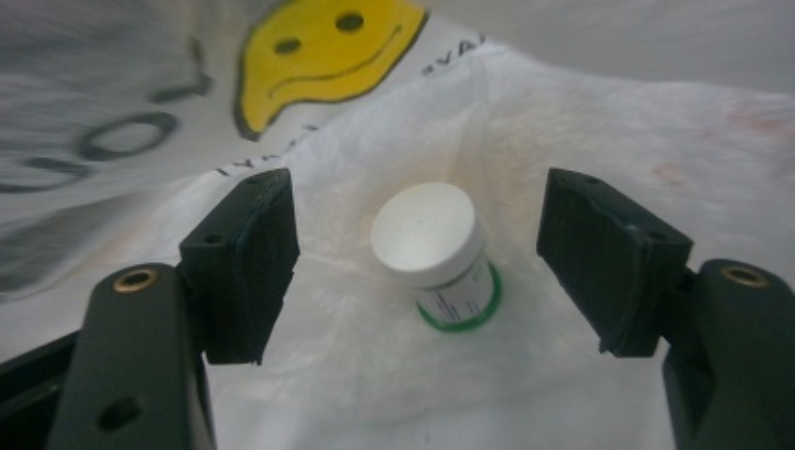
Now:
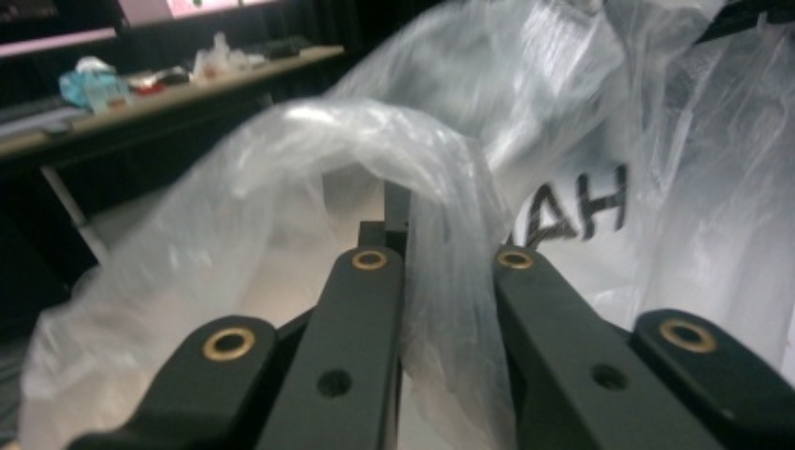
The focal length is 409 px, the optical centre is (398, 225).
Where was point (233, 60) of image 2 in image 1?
out of view
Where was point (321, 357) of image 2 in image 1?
on the gripper
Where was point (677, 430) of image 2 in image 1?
on the gripper
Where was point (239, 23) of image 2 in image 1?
out of view
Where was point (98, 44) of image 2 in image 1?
out of view
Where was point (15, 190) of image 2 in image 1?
out of view
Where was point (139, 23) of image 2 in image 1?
out of view
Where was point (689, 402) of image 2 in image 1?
on the gripper
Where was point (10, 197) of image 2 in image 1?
out of view
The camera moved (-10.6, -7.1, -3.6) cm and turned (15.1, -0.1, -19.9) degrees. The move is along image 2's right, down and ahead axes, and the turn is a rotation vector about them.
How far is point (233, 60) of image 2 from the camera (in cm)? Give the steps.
Same point in image 1: out of view, so can't triangulate
Depth by eye ≈ 117.6 cm
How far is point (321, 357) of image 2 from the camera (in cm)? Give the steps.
Same point in image 1: it moves with the camera, so can't triangulate
Depth by eye ≈ 5.7 cm
